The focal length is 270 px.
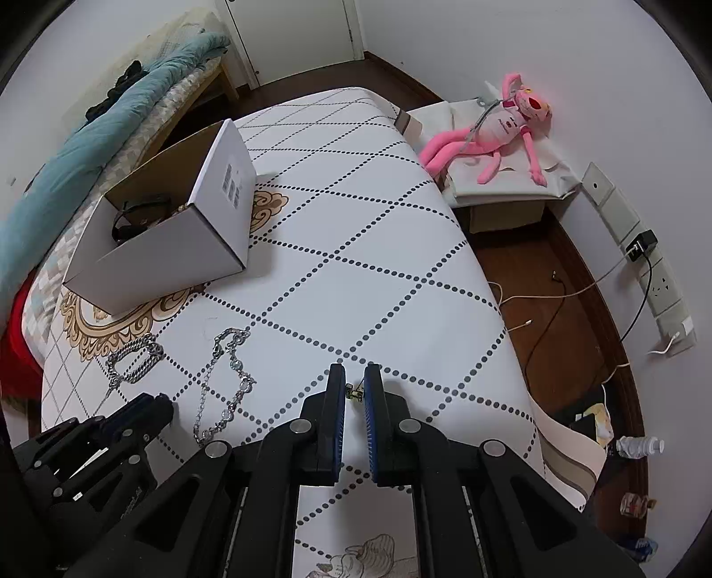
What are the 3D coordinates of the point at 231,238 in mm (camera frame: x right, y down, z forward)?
(-82, -43, 167)

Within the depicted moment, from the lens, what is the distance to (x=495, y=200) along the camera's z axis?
0.50 metres

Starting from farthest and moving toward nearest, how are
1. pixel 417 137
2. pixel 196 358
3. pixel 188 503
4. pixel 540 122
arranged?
pixel 540 122, pixel 417 137, pixel 196 358, pixel 188 503

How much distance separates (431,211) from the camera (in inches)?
7.14

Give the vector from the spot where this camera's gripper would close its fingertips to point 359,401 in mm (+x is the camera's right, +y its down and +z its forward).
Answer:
(2, 16, 8)

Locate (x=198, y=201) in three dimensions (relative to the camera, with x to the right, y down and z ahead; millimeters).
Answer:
(-87, -56, 128)

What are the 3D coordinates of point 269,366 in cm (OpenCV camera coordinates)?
(-5.0, 3.8, 15.3)

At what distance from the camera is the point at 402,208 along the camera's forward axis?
187 millimetres

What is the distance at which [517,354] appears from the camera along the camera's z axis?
1.735ft

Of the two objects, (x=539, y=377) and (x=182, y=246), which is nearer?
(x=182, y=246)

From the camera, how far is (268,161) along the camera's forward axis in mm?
246

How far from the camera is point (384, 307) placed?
0.518 feet

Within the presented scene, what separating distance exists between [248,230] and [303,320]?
3.63 inches

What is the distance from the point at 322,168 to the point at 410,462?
0.23 meters

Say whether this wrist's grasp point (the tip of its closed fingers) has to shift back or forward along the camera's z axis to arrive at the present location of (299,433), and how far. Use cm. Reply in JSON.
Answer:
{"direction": "back", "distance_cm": 5.6}

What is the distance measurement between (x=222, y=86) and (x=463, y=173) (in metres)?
1.97

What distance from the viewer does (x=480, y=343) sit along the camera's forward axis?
0.455ft

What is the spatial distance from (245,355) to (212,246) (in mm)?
72

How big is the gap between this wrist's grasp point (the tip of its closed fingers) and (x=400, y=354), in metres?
0.03

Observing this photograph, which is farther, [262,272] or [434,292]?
[262,272]

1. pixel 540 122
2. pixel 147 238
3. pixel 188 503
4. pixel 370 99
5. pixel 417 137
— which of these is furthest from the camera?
pixel 540 122

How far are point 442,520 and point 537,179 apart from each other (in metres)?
0.67

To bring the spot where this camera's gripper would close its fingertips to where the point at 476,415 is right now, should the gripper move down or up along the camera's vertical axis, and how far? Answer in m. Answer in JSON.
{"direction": "down", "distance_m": 0.022}

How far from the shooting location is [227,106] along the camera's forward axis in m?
1.47

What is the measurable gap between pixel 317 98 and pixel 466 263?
0.33 meters

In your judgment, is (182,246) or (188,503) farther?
(182,246)

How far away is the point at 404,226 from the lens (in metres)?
0.18
